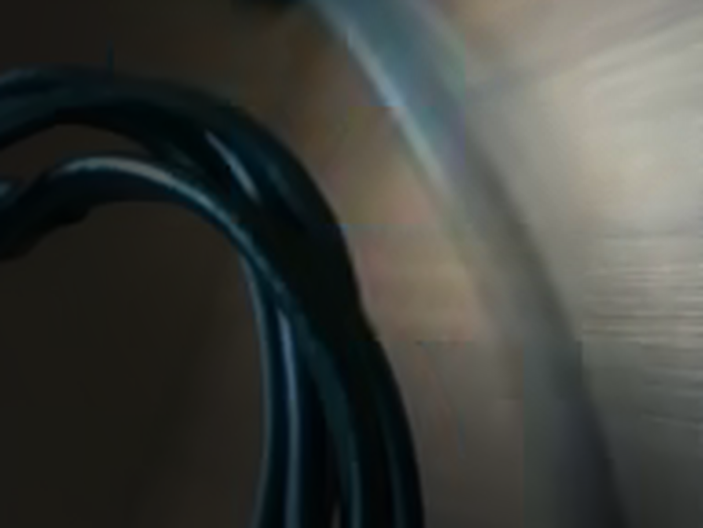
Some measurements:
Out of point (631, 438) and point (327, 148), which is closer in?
That's point (631, 438).

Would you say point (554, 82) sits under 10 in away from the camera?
No

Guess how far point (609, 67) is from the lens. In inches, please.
Looks like 20.3 in.

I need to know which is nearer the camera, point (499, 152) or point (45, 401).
Point (499, 152) is closest.

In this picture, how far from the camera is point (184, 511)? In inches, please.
About 32.8 in from the camera.

